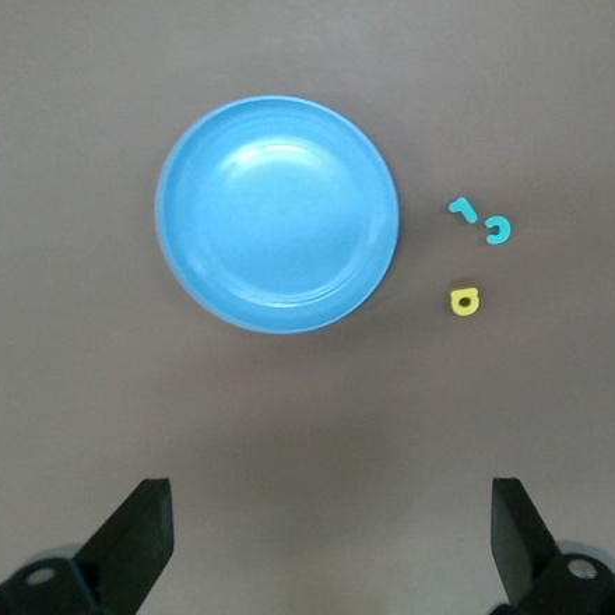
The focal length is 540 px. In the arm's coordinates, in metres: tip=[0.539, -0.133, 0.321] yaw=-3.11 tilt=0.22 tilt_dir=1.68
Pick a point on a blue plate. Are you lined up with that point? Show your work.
Blue plate: pixel (277, 215)
Spot straight below the gripper: (348, 244)
Gap right in the image ≈ -0.060 m
Gap up in the image ≈ 0.026 m
Image right, in the arm's axes = (cos(yaw), sin(yaw)) = (cos(-3.11), sin(-3.11)) = (-1.000, -0.032)
Image up, in the arm's axes = (-sin(yaw), cos(yaw)) = (0.032, -1.000)
Move = gap right * image right + gap up * image up = -0.060 * (-1.000, -0.032) + 0.026 * (0.032, -1.000) = (0.061, -0.024) m
Target = tip + move = (0.539, -0.133) + (0.061, -0.024) = (0.600, -0.157) m
Distance to move = sqrt(0.061^2 + (-0.024)^2) = 0.066 m
Lined up (within 0.02 m)? 0.066 >= 0.02, so no
